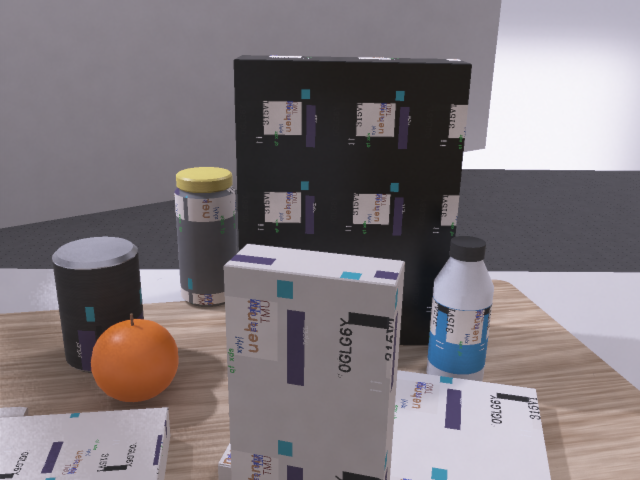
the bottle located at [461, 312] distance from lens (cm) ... 53.7
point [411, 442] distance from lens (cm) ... 46.5
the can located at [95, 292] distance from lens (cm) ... 54.5
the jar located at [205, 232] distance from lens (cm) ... 67.2
